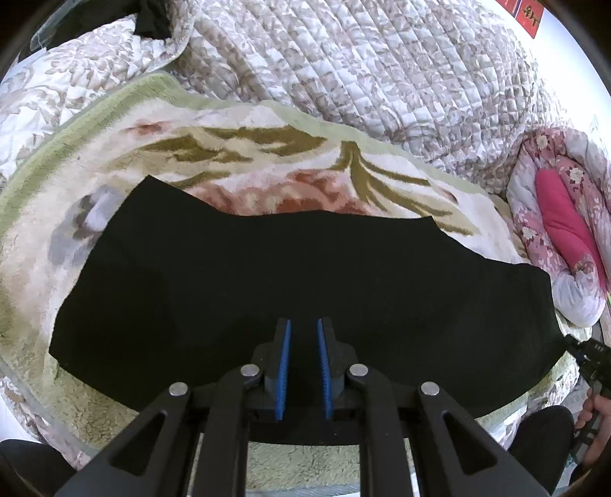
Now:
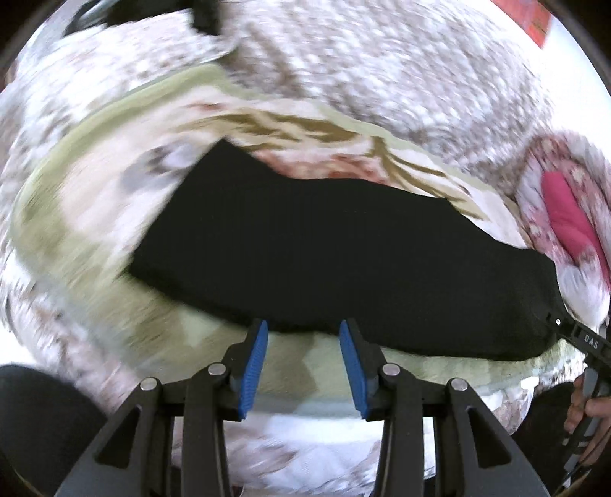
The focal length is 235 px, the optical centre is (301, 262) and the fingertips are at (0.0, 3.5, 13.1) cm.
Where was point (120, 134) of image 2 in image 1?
[52, 181]
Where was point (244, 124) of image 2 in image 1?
[180, 150]
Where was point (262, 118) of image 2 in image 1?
[202, 139]
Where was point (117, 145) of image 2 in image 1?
[49, 196]
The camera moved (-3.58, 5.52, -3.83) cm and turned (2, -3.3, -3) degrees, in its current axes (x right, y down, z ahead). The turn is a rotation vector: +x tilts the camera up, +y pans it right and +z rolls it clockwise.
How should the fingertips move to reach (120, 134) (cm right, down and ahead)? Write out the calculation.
Same point in image 1: (52, 181)
Lens distortion: too large to triangulate
Depth ≈ 16.9 cm
Right of the camera ≈ -19.8 cm
Down from the camera ≈ -13.9 cm
From the fingertips = (right, down, depth) − fingertips = (-19.8, -13.9, 16.9) − (0.0, 3.5, 13.1) = (-19.8, -17.4, 3.8) cm
Between the fingers? no
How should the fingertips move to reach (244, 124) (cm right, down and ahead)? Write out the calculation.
Same point in image 1: (180, 150)
Lens distortion: too large to triangulate
Depth ≈ 24.6 cm
Right of the camera ≈ -7.0 cm
Down from the camera ≈ -16.9 cm
From the fingertips = (right, down, depth) − fingertips = (-7.0, -16.9, 24.6) − (0.0, 3.5, 13.1) = (-7.0, -20.4, 11.5) cm
Between the fingers? no
